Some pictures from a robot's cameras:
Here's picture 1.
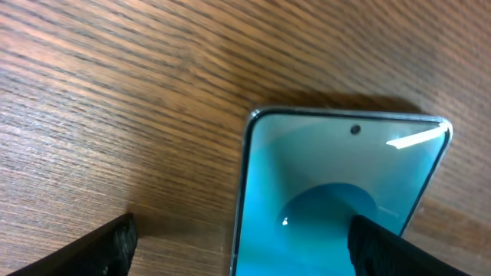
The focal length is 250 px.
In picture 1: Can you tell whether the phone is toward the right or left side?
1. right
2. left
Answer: 1. right
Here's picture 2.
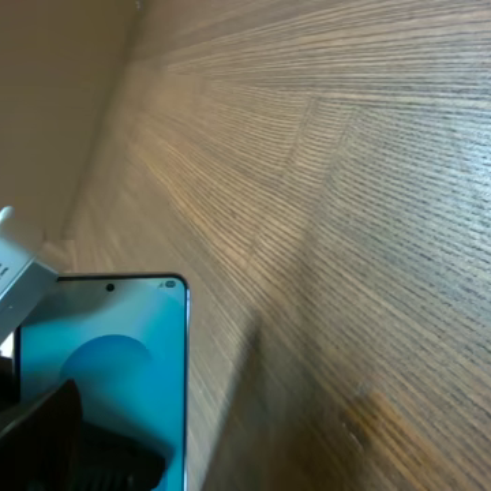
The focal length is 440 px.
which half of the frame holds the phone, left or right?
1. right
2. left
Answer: 2. left
